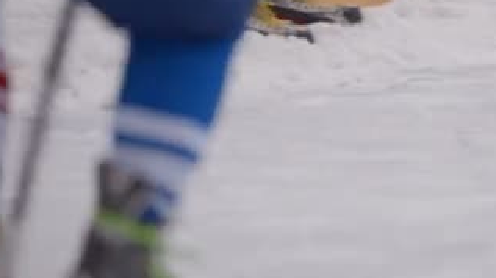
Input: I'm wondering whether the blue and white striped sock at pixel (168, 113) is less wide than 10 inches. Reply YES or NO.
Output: YES
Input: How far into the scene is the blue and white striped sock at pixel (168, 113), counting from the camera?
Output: 309.1 centimeters
